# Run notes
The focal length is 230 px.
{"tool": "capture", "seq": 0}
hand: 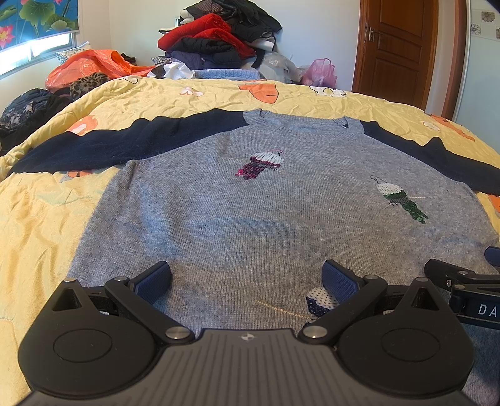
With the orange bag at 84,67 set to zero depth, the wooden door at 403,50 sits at 0.904m.
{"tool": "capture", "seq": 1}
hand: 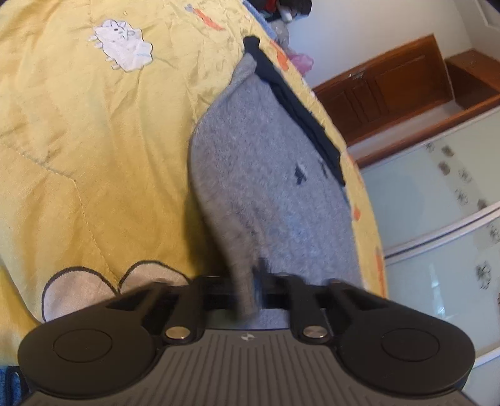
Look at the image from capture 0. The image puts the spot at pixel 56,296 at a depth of 0.062m.
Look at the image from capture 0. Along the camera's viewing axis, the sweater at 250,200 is 0.191m out.
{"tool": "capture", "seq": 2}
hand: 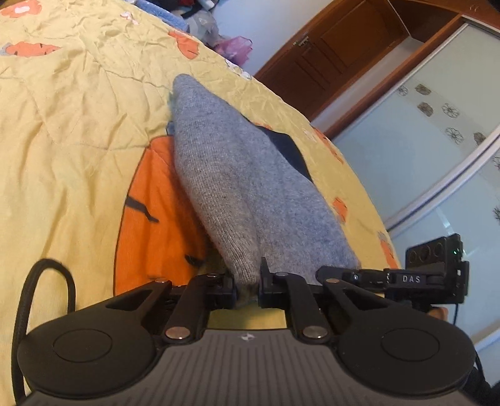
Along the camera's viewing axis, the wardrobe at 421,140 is 0.963m out.
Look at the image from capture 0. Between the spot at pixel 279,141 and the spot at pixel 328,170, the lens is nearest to the spot at pixel 328,170.
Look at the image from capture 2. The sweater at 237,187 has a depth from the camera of 0.168m.
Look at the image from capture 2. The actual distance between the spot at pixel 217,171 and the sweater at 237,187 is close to 0.019m.
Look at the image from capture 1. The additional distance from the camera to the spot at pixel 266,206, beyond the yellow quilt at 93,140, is 0.113m.
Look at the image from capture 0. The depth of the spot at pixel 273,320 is 0.115m.
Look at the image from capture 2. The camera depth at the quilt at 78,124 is 0.145m.
